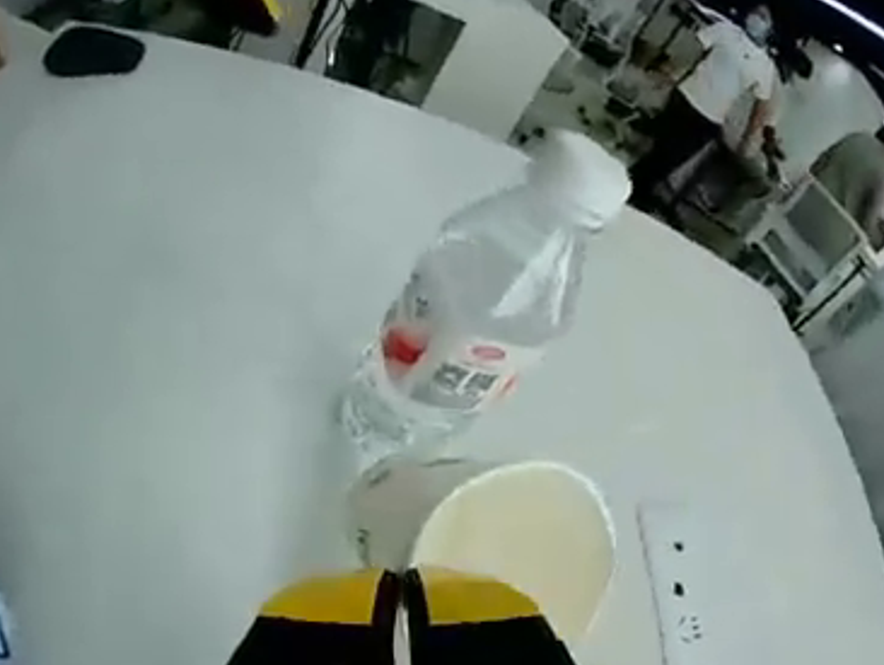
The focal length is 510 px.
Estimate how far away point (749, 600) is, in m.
0.308
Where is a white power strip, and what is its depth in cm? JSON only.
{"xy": [684, 610], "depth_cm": 27.9}
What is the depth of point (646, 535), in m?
0.308
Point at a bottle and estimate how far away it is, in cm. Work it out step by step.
Pixel: (479, 332)
Edges: (421, 253), (534, 361)
Size in pixels = sqrt((534 - 421)^2 + (361 - 253)^2) = 156 px
True size: about 6.0 cm
Distance = focal length * true size / size in pixels = 510 * 6.0 / 156 = 19.6 cm
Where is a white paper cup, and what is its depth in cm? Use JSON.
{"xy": [515, 545], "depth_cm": 12.5}
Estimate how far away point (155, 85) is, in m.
0.399
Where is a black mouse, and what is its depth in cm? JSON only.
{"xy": [92, 49], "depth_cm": 37.9}
